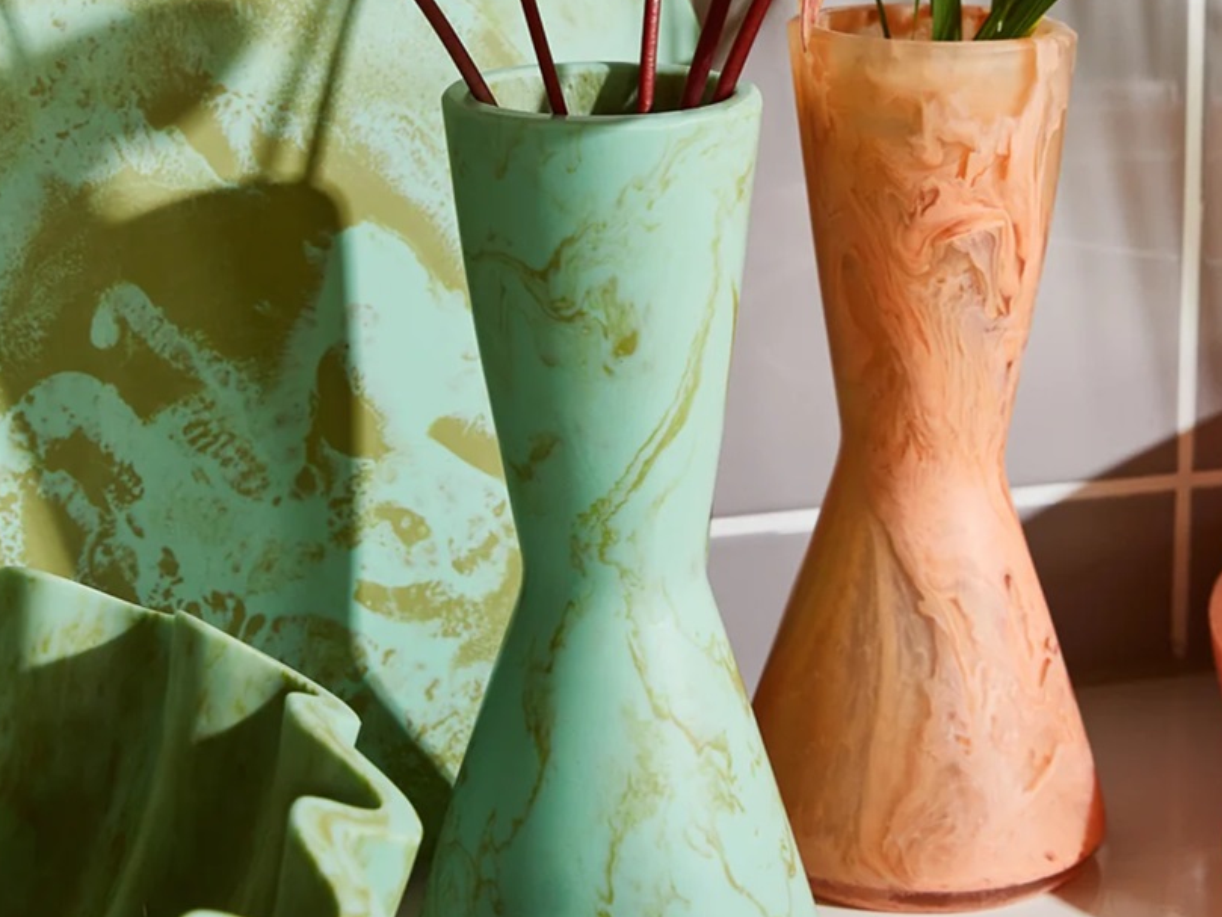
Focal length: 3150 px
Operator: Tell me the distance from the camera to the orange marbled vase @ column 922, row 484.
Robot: The distance between the lens and the orange marbled vase @ column 922, row 484 is 38.1in.
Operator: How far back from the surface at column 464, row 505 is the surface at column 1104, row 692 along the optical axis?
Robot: In this image, the surface at column 1104, row 692 is behind the surface at column 464, row 505 by roughly 5.9in.
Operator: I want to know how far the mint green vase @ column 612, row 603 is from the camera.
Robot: From the look of it, the mint green vase @ column 612, row 603 is 35.1in from the camera.
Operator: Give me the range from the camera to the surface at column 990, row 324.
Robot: Seen from the camera, the surface at column 990, row 324 lies at a depth of 37.7in.
